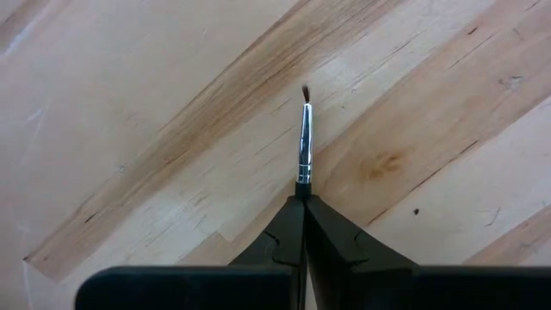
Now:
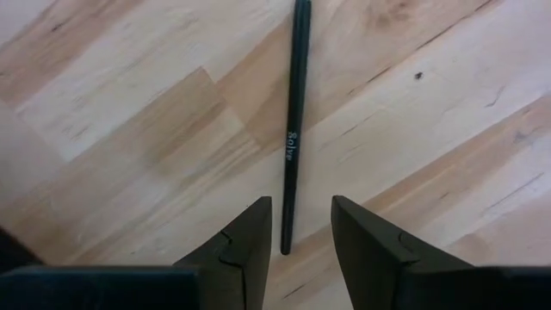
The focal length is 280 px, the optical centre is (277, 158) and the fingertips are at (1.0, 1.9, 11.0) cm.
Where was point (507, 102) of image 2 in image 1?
[505, 220]
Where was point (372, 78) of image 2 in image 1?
[373, 219]
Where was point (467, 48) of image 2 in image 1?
[458, 183]
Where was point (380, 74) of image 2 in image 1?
[380, 215]
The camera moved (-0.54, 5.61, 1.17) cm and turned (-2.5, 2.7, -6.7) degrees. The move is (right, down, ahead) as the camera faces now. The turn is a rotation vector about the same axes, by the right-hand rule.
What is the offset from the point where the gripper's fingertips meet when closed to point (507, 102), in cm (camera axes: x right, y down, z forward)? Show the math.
Same point in image 1: (505, 220)
Lens distortion: small
With the camera's turn undone = (505, 220) rotated by (2.5, -2.7, 6.7) degrees = (474, 230)
Disparity in y = 230 - 102 = 128 px
Pixels from centre = 230 - 158 = 72 px
Depth = (focal length * move down - pixels from centre * move ahead) / disparity = (280 * 5.61 - 72 * 1.17) / 128 = (1570.8 - 84.24) / 128 = 1486.56 / 128 = 11.6 cm
Right of the camera ≈ 9.7 cm
Down from the camera ≈ -2.4 cm
From the fingertips = (right, down, depth) - fingertips = (9.7, -2.4, 11.6) - (1.0, 1.9, 11.0) = (8.7, -4.3, 0.6) cm
Is that point where the fingertips would close? no
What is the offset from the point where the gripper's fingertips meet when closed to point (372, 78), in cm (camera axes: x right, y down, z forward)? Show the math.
Same point in image 1: (373, 219)
Lens distortion: small
With the camera's turn undone = (373, 219) rotated by (2.5, -2.7, 6.7) degrees = (351, 215)
Disparity in y = 215 - 78 = 137 px
Pixels from centre = 215 - 158 = 57 px
Depth = (focal length * move down - pixels from centre * move ahead) / disparity = (280 * 5.61 - 57 * 1.17) / 137 = (1570.8 - 66.69) / 137 = 1504.11 / 137 = 11.0 cm
Right of the camera = (x - centre x) * depth / focal length = (372 - 277) * 11.0 / 280 = 3.7 cm
Down from the camera = (y - centre y) * depth / focal length = (78 - 158) * 11.0 / 280 = -3.1 cm
From the fingertips = (right, down, depth) - fingertips = (3.7, -3.1, 11.0) - (1.0, 1.9, 11.0) = (2.7, -5.0, 0.0) cm
Is that point where the fingertips would close? no
